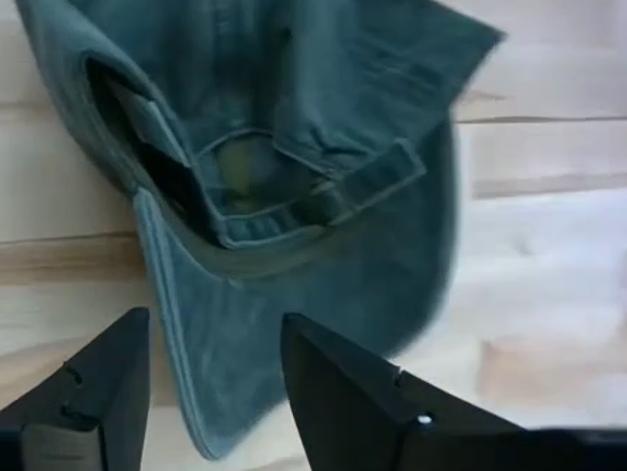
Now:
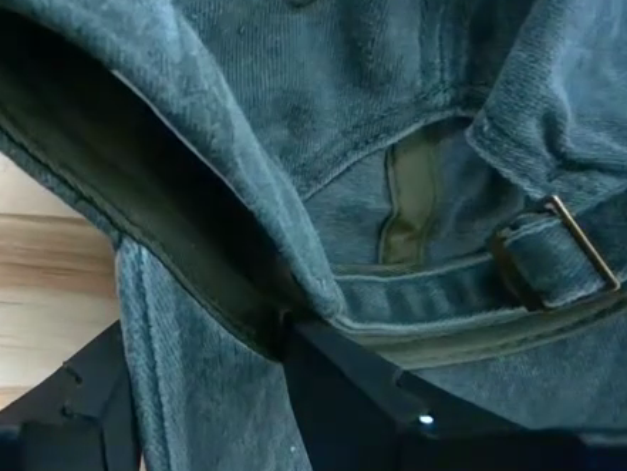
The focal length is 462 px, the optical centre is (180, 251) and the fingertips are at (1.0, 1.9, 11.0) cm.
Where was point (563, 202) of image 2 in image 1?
[333, 171]
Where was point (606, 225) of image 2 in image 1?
[356, 182]
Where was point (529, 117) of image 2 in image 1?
[303, 129]
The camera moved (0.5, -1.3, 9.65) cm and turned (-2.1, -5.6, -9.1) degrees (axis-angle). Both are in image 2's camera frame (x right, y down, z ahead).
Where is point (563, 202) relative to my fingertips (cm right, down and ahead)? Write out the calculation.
Same point in image 1: (333, 171)
Lens distortion: small
With the camera's turn undone = (333, 171) rotated by (2.1, 5.6, 9.1) degrees = (399, 180)
Shift in x = 399 - 563 = -164 px
Pixels from centre = 399 - 180 = 219 px
Depth = (focal length × move right - pixels from centre × move ahead) / shift = (462 × 0.5 - 219 × 9.65) / (-164) = (231 - 2113.35) / (-164) = -1882.35 / (-164) = 11.5 cm
Right of the camera ≈ 9.7 cm
Down from the camera ≈ -1.2 cm
Offset = (right, down, depth) - fingertips = (9.7, -1.2, 11.5) - (1.0, 1.9, 11.0) = (8.7, -3.1, 0.5) cm
Is that point where the fingertips would close? no
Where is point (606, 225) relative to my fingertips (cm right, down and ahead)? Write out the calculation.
Same point in image 1: (356, 182)
Lens distortion: small
With the camera's turn undone = (356, 182) rotated by (2.1, 5.6, 9.1) degrees = (422, 195)
Shift in x = 422 - 606 = -184 px
Pixels from centre = 422 - 180 = 242 px
Depth = (focal length × move right - pixels from centre × move ahead) / shift = (462 × 0.5 - 242 × 9.65) / (-184) = (231 - 2335.3) / (-184) = -2104.3 / (-184) = 11.4 cm
Right of the camera ≈ 10.7 cm
Down from the camera ≈ -0.7 cm
Offset = (right, down, depth) - fingertips = (10.7, -0.7, 11.4) - (1.0, 1.9, 11.0) = (9.7, -2.6, 0.4) cm
Is that point where the fingertips would close? no
